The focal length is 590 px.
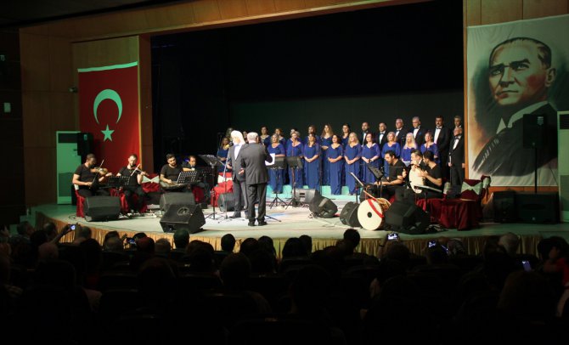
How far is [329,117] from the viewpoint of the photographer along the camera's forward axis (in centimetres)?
1667

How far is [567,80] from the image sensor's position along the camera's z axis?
10094mm

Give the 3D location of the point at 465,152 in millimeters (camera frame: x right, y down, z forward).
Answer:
(3306, -364, 10820)

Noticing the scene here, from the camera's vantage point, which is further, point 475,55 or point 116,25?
point 116,25

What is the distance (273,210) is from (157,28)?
5.32 meters

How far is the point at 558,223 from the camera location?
9.55m

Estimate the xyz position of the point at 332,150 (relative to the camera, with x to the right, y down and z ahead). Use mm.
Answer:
(1169, -527, 14453)

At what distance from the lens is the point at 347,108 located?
1638 cm

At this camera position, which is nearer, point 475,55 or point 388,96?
point 475,55

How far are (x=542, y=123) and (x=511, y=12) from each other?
2123 millimetres

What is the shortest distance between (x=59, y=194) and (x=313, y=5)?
7473 mm

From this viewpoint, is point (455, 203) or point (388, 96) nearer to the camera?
point (455, 203)

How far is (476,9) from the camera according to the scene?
421 inches

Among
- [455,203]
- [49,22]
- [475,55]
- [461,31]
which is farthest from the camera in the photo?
[461,31]

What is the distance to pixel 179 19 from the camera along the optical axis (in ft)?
44.4

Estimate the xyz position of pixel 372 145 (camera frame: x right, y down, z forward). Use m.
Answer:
(2.04, -0.62, 13.80)

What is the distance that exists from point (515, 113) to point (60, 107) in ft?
34.8

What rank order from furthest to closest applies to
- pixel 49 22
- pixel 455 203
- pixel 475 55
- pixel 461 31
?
pixel 461 31, pixel 475 55, pixel 455 203, pixel 49 22

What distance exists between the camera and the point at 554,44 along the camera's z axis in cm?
1015

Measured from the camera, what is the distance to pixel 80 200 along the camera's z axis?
36.7 feet

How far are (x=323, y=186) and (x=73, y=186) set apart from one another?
6.06m

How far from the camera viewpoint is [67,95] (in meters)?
15.0

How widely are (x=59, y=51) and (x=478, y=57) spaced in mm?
10016
